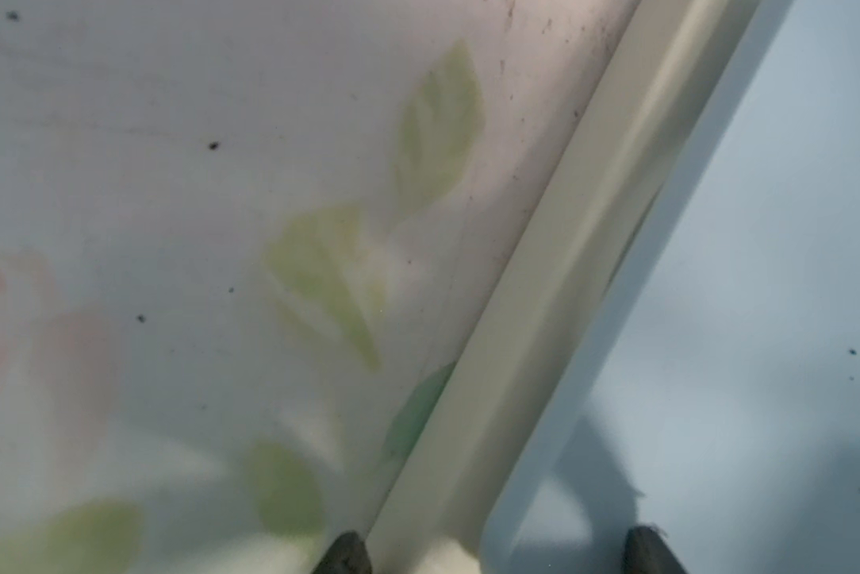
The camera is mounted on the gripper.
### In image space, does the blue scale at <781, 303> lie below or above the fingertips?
above

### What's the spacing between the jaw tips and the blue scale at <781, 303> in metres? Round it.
~0.07 metres

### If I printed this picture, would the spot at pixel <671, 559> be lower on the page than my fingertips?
yes

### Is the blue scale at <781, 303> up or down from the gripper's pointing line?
up

